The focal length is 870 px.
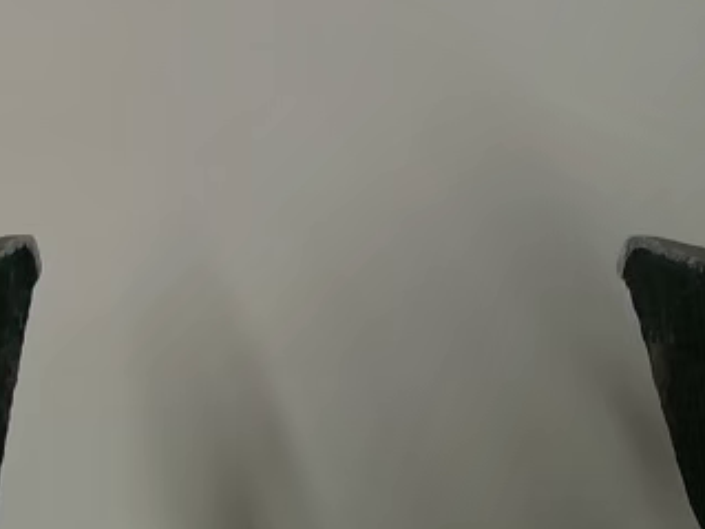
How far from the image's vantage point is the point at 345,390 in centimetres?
17.3

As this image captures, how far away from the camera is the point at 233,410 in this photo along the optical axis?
0.170 meters

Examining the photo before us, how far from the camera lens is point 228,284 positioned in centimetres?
18.3

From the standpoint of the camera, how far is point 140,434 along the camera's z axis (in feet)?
0.541

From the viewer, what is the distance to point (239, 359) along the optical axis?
175 millimetres

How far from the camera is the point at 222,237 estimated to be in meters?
0.188

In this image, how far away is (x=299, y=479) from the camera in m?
0.164
